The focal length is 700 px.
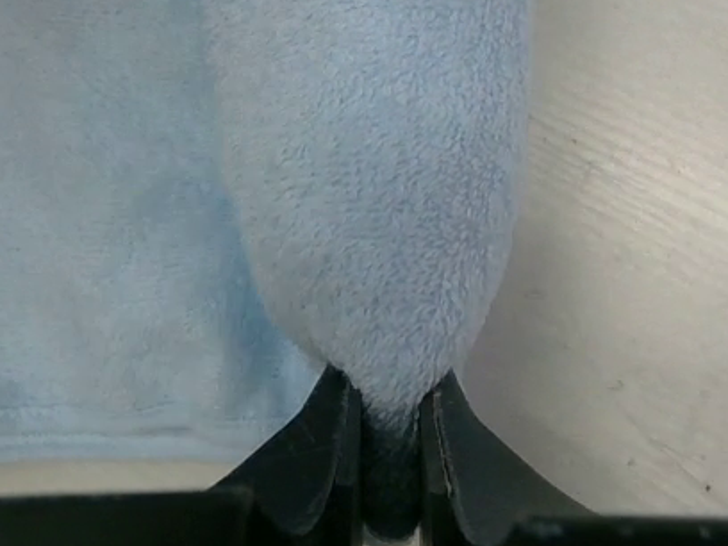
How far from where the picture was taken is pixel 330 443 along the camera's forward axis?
9.8 centimetres

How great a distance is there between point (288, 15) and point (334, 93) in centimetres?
2.4

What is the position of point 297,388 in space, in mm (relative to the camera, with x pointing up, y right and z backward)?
(-28, -16, -172)

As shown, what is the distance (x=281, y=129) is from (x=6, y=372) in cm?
10.6

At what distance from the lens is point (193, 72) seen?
0.180 metres

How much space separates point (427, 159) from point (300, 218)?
0.029 metres

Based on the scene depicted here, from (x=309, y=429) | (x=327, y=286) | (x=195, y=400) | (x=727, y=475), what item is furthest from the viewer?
(x=195, y=400)

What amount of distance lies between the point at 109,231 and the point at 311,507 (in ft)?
0.432

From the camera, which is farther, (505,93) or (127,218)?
(127,218)

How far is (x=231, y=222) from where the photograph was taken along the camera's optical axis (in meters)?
0.180

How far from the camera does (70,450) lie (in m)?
0.194

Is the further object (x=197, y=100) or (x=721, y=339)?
(x=197, y=100)

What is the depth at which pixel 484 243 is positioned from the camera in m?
0.138

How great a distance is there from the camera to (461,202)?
13.8 centimetres

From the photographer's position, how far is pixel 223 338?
179 mm

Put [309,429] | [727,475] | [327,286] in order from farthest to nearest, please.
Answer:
[727,475], [327,286], [309,429]

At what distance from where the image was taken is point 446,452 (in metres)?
0.094

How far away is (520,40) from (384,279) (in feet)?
0.197

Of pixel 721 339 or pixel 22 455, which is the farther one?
pixel 22 455

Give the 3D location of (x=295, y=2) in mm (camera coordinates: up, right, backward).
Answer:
(59, -15, -156)

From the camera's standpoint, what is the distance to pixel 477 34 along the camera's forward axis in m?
0.144

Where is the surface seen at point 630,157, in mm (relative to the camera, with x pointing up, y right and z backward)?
(27, 62, -161)

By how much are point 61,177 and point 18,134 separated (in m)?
0.017
